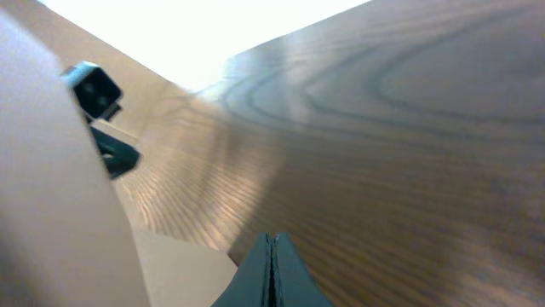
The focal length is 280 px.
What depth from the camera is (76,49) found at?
0.740m

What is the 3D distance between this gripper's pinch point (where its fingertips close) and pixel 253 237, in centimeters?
16.9

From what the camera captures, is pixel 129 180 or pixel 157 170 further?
pixel 129 180

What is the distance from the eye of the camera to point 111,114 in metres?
0.282

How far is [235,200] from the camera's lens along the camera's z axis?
12.07 inches

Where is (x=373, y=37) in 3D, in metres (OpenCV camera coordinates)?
(0.094, -0.103, 0.249)

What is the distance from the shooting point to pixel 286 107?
30.9 centimetres

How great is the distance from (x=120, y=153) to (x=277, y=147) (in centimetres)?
14.5

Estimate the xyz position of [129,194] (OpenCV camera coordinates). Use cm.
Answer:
(-34.1, 10.1, 67.0)

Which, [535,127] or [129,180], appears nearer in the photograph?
[535,127]

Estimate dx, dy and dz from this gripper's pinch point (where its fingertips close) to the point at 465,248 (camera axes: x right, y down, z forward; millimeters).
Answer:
(96, 12, 39)

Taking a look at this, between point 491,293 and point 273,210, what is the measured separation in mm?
162

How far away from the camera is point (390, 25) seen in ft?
0.786

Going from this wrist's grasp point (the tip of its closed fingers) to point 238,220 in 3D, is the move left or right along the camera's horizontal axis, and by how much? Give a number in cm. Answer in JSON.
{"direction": "left", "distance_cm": 3.2}

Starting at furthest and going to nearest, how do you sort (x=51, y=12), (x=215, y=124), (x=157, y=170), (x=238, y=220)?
1. (x=51, y=12)
2. (x=157, y=170)
3. (x=215, y=124)
4. (x=238, y=220)

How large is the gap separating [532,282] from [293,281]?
0.117m

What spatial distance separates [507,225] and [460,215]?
0.019m

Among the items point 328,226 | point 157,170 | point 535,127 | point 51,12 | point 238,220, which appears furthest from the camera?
point 51,12

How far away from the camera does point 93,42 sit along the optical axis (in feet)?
2.495

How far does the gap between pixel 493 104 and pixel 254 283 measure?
16.5 centimetres

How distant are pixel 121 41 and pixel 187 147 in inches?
18.97

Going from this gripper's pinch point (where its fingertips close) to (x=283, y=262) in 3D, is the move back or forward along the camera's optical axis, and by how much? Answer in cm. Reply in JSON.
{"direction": "back", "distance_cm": 2.3}

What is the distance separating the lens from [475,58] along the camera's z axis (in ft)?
0.557

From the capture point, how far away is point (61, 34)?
722 mm

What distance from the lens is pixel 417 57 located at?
0.203 metres

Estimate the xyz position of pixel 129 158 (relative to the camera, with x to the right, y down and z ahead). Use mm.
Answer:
(-108, 4, 212)
